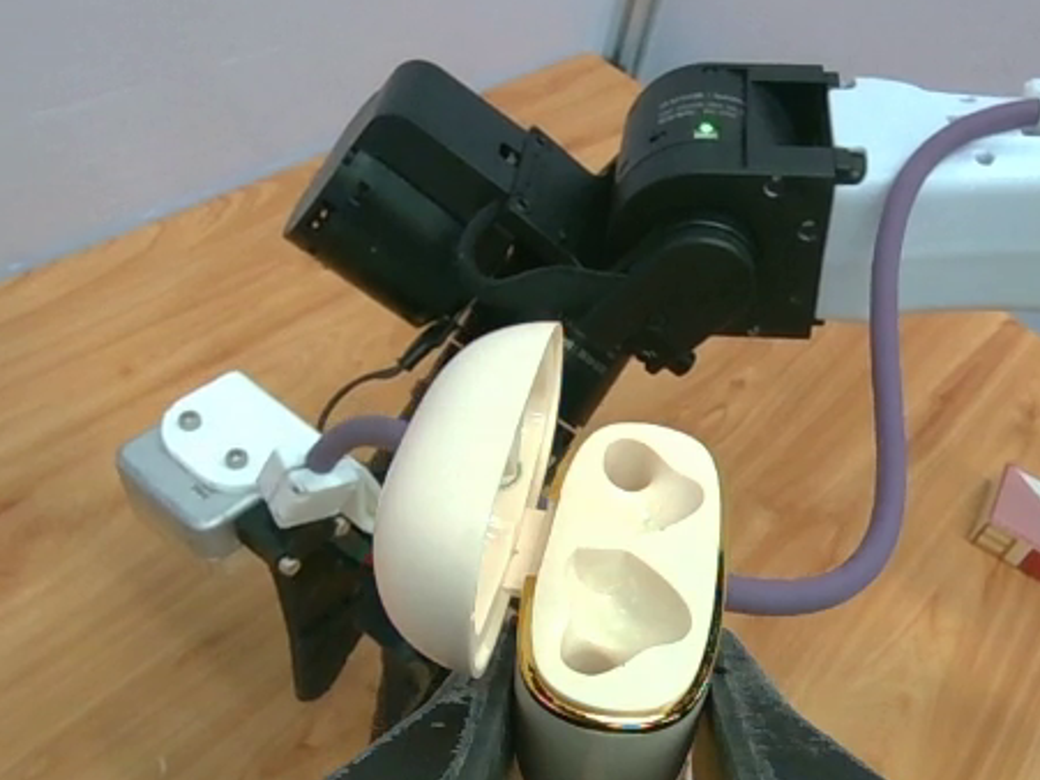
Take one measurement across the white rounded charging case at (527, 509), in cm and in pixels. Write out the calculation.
Real size: about 4.7 cm
Edges: (429, 391), (696, 715)
Apparent size = sqrt((696 - 429)^2 + (715 - 391)^2) = 420 px
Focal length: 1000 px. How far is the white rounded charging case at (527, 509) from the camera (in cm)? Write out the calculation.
Depth = focal length * real size / apparent size = 1000 * 4.7 / 420 = 11.2 cm
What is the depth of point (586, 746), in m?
0.106
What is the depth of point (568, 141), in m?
0.802
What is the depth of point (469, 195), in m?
0.301
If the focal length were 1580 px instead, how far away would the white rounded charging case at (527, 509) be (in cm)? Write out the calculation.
Depth = focal length * real size / apparent size = 1580 * 4.7 / 420 = 17.7 cm
